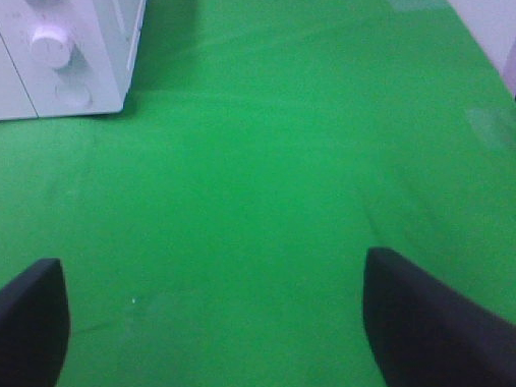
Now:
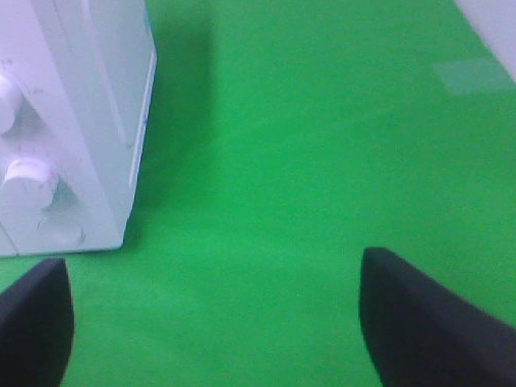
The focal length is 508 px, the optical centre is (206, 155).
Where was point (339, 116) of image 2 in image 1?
[302, 28]
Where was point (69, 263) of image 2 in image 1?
[80, 127]
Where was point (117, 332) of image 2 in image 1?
[120, 169]
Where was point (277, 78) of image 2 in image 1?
[252, 1]
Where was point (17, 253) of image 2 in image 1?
[38, 115]
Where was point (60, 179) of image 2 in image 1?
[75, 46]
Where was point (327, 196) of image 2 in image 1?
[288, 82]
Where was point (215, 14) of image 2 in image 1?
out of view
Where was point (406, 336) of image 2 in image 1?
on the gripper
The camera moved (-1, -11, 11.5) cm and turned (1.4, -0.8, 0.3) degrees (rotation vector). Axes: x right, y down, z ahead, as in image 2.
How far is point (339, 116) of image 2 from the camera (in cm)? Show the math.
Same point in image 1: (302, 28)
Lens distortion: small
With the camera's turn undone = (302, 28) rotated by (-1.4, 0.8, -0.3) degrees = (308, 40)
Shift in y = 40 − 116 = -76 px
Pixels from centre = 40 − 155 = -115 px
Depth = (focal length × move down − pixels from centre × move ahead) ÷ shift = (508 × (-11) − (-115) × 11.5) ÷ (-76) = (-5588 − (-1322.5)) ÷ (-76) = -4265.5 ÷ (-76) = 56.1 cm
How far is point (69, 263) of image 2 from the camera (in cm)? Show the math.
Same point in image 1: (80, 127)
Lens distortion: small
With the camera's turn undone = (80, 127) rotated by (-1.4, 0.8, -0.3) degrees = (88, 140)
Shift in y = 140 − 263 = -123 px
Pixels from centre = 140 − 155 = -15 px
Depth = (focal length × move down − pixels from centre × move ahead) ÷ shift = (508 × (-11) − (-15) × 11.5) ÷ (-123) = (-5588 − (-172.5)) ÷ (-123) = -5415.5 ÷ (-123) = 44.0 cm
